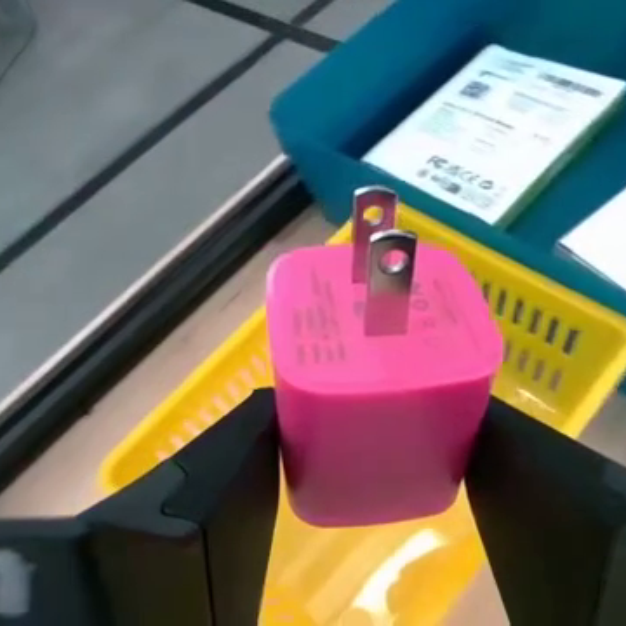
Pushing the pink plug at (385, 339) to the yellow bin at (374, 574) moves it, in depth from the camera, farther
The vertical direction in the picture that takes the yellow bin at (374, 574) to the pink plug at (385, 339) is up.
